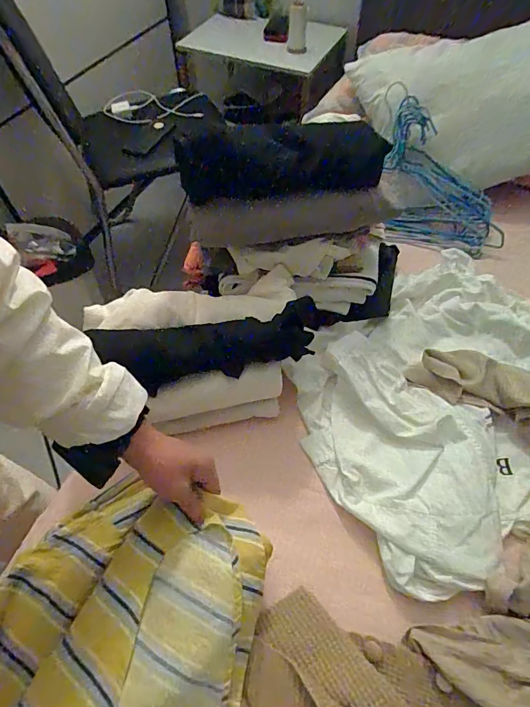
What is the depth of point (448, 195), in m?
0.771
